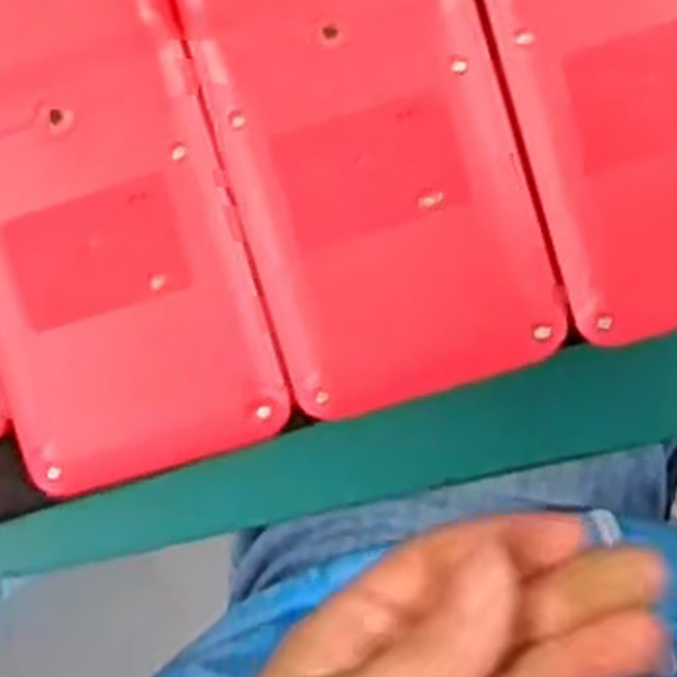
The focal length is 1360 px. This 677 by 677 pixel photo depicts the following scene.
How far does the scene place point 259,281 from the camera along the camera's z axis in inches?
11.74

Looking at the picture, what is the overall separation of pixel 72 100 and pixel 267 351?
2.74 inches

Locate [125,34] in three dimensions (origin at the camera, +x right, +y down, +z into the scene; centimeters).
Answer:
(-4.6, -6.6, 29.8)

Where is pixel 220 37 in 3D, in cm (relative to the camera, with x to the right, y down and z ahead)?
(-2.5, -6.5, 29.5)

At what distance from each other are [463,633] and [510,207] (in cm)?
9.7

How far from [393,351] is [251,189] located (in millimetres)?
47

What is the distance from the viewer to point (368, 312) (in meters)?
0.297

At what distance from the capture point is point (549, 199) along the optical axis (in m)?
0.292

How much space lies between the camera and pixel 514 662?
0.330 m

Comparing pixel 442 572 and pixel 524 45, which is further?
pixel 442 572

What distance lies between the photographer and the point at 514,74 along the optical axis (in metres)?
0.289

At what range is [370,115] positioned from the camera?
292 millimetres

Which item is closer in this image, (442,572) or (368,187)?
(368,187)

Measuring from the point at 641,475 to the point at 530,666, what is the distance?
0.201m

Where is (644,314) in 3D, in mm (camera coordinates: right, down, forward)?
(66, -5, 292)

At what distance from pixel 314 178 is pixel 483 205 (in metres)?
0.037

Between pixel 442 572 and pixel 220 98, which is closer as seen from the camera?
pixel 220 98

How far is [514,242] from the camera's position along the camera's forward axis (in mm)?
293

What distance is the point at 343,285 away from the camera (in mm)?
296

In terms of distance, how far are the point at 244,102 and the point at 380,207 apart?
3.7 centimetres

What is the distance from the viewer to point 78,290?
0.303m
